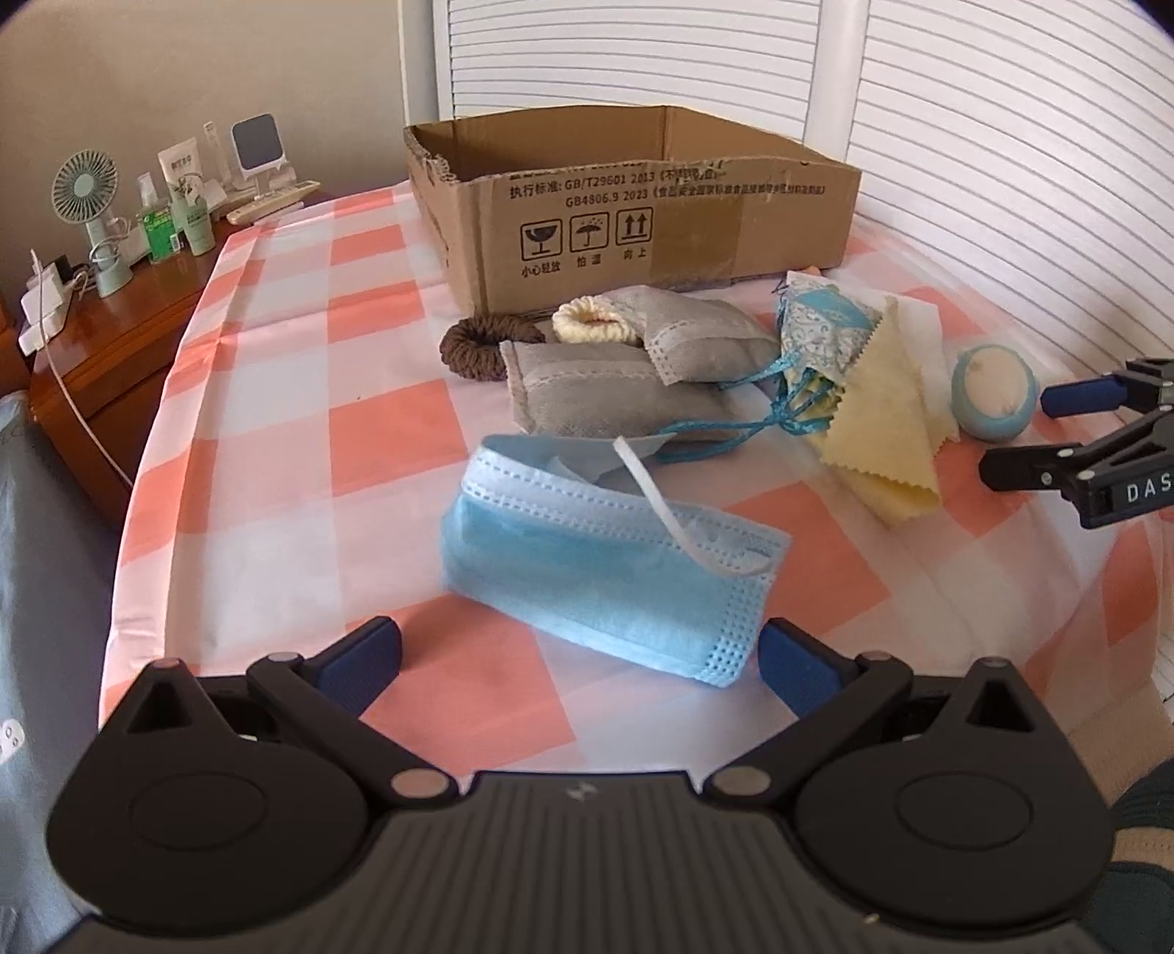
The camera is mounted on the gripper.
From the camera's angle, does the brown scrunchie head right if it's pushed away from the round blue toy?

no

In a vertically flipped version of this photo, is the round blue toy on the right or left?

right

Applying a synthetic depth-of-field filter focused right near the lens, which would lose less detail, the blue face mask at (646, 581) or the brown scrunchie?

the blue face mask

